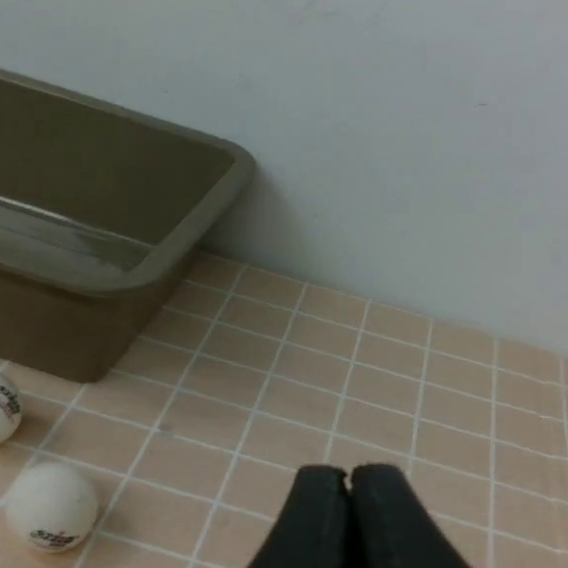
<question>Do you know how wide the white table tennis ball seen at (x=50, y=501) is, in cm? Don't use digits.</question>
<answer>Four centimetres</answer>
